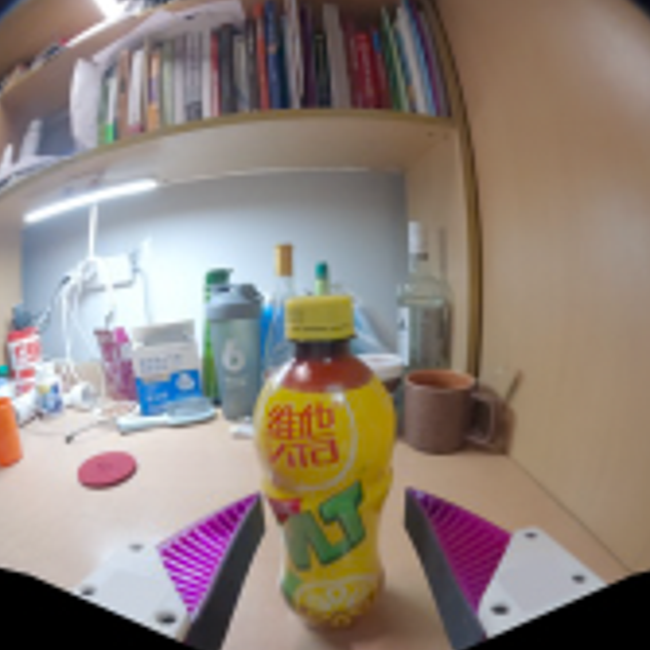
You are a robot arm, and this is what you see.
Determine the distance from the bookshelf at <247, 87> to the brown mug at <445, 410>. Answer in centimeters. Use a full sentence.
The direct distance between the bookshelf at <247, 87> and the brown mug at <445, 410> works out to 55.3 cm.
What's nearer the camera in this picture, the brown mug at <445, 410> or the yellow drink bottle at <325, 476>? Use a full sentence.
Looking at the brown mug at <445, 410> and the yellow drink bottle at <325, 476>, what sits nearer the lens is the yellow drink bottle.
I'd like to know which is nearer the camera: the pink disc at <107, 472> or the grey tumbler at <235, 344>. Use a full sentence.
Of the grey tumbler at <235, 344> and the pink disc at <107, 472>, the one nearer the lens is the pink disc.
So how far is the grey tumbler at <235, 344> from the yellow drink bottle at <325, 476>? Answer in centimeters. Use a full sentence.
The grey tumbler at <235, 344> and the yellow drink bottle at <325, 476> sit about 40.8 cm from each other.
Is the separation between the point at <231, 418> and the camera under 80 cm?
Yes.
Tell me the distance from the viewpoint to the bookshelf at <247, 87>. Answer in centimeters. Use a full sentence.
The bookshelf at <247, 87> appears at a camera distance of 42.4 cm.
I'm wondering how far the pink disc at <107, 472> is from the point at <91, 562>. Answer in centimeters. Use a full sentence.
distance from the point at <91, 562> to the pink disc at <107, 472> is roughly 16.6 cm
